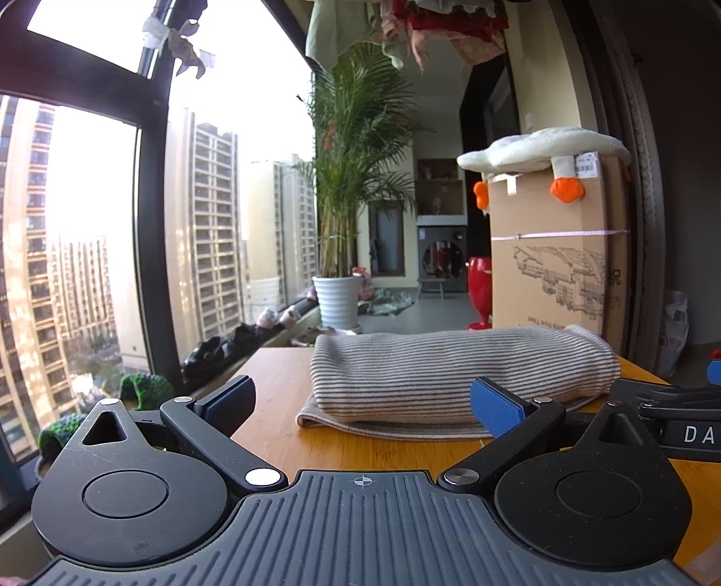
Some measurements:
depth at the folded grey-and-dark striped knit garment at (455, 377) = 26.3 cm
further back: the orange-brown wooden tabletop at (280, 388) or the point at (93, 241) = the point at (93, 241)
the point at (426, 231) distance from viewpoint = 405.5 cm
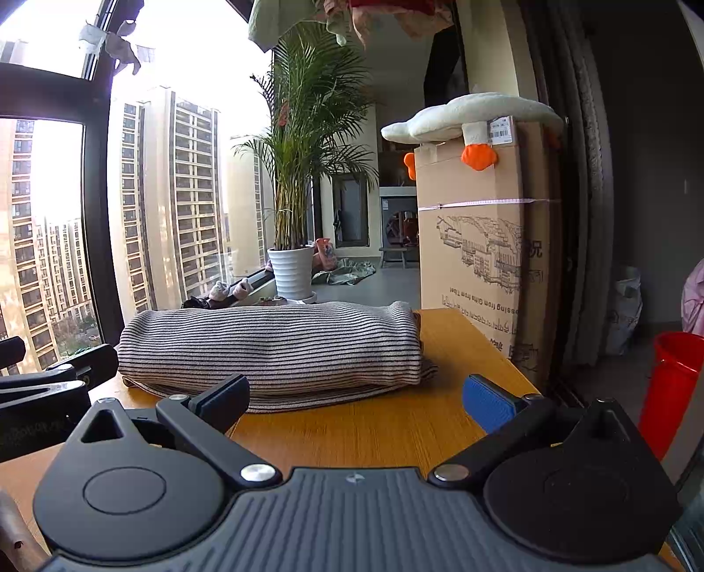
depth at the potted palm at (295, 176) = 209.8 cm
further back: the plush goose at (467, 117) or the tall cardboard box at (480, 238) = the tall cardboard box
the point at (83, 311) distance from viewpoint = 87.2 cm
